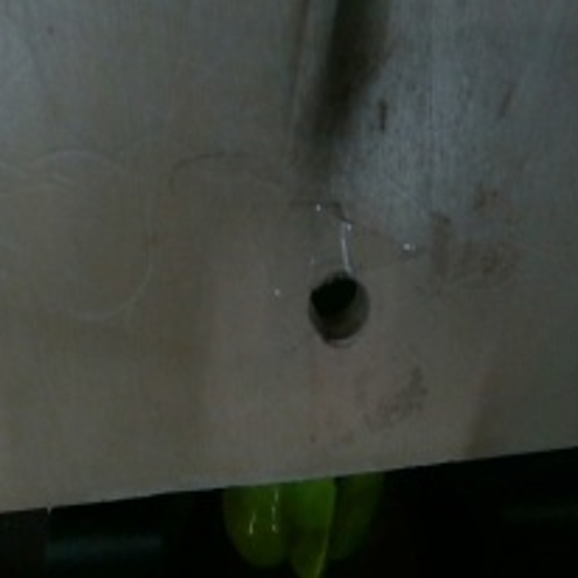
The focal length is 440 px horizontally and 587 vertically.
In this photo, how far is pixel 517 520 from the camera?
71 mm

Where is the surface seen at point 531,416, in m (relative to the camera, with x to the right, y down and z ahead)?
(0.040, 0.016, 0.073)

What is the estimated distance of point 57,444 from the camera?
0.066m

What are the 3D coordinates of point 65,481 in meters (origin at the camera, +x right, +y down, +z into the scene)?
(-0.036, 0.023, 0.068)

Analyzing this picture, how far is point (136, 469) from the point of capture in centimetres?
6.9

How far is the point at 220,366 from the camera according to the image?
6.5cm

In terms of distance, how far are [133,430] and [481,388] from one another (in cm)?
5.5

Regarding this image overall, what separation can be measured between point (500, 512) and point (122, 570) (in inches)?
2.43

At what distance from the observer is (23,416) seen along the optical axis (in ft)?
0.212

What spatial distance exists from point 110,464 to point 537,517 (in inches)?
2.72

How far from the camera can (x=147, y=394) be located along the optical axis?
6.5 cm

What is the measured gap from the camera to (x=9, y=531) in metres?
0.195

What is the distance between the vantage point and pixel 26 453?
67 millimetres

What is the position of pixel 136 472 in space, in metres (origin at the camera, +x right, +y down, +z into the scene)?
(-0.024, 0.022, 0.069)

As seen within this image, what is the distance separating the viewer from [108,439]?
2.63 inches

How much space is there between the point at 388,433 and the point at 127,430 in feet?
0.135

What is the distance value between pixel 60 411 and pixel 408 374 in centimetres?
5.3
